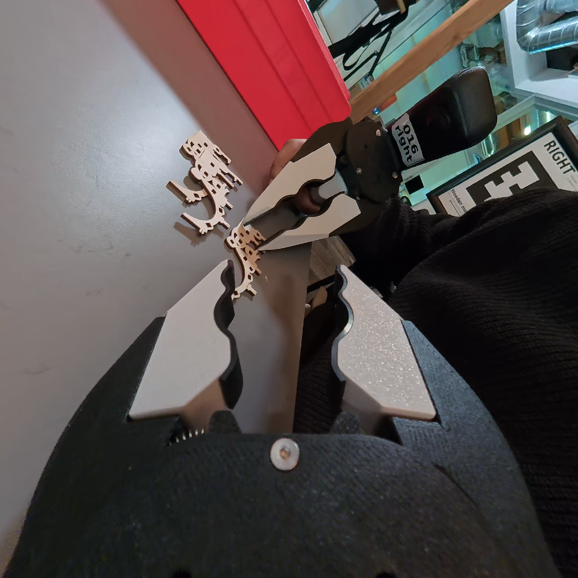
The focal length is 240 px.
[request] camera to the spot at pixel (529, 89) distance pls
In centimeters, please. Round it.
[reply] Roughly 287 centimeters.
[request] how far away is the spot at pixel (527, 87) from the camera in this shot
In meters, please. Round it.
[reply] Roughly 2.93 meters.
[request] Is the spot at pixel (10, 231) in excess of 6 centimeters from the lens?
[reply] Yes.
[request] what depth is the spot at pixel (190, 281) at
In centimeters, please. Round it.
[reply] Roughly 14 centimeters.
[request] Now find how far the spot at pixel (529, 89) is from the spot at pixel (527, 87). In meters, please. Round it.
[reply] Roughly 0.11 meters.
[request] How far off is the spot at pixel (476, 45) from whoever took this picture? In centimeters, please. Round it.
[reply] Roughly 402 centimeters.
